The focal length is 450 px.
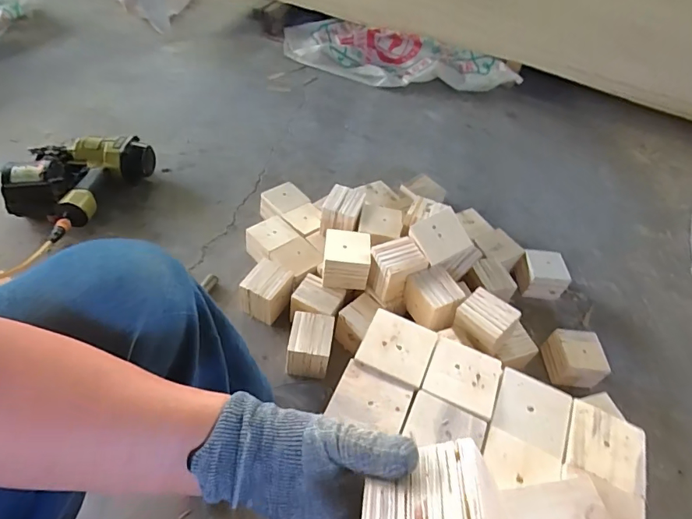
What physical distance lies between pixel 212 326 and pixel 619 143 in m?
1.897

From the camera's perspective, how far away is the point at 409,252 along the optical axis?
0.910 metres

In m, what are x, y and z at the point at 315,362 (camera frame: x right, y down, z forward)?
(-0.056, 0.189, 0.828)

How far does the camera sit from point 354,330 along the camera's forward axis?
88.1 cm

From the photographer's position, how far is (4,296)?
1.162 feet

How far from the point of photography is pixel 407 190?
1251mm

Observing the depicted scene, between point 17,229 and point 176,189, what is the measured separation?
1.192ft

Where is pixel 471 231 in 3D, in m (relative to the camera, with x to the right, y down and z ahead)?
(0.323, -0.071, 1.162)

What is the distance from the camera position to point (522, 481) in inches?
20.27

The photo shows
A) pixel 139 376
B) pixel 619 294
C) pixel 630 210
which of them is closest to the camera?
pixel 139 376

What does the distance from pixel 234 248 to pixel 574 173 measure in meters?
1.291

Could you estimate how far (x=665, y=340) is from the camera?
110.1cm

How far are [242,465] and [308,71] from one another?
1.802 m

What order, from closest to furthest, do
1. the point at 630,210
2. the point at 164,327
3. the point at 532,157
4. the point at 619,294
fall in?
the point at 164,327, the point at 619,294, the point at 630,210, the point at 532,157

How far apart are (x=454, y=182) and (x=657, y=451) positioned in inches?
30.71

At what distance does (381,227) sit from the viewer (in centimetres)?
99.0

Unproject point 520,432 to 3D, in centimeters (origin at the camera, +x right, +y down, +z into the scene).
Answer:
(21.4, 21.3, 55.5)

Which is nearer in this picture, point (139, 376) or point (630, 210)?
point (139, 376)

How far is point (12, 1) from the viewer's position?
1.750 m

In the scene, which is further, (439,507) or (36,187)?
(36,187)

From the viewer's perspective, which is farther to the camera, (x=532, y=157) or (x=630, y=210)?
(x=532, y=157)

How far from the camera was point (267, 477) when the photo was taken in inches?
12.42

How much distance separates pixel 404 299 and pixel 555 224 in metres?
0.602
